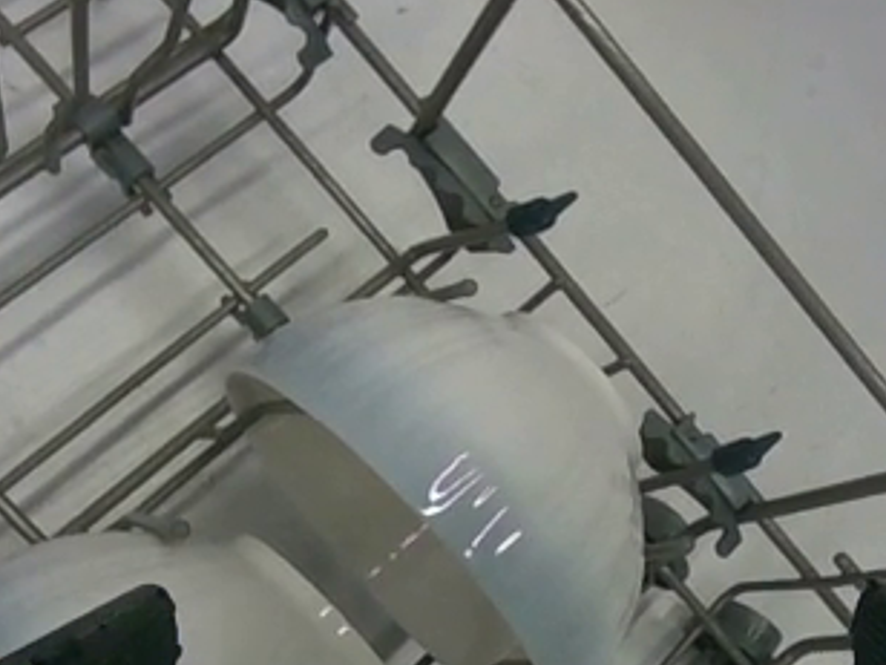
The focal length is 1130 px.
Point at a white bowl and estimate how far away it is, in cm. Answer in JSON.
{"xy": [458, 450], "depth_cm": 22.5}
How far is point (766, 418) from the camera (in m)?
0.430
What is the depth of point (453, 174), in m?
0.310
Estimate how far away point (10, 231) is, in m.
0.335
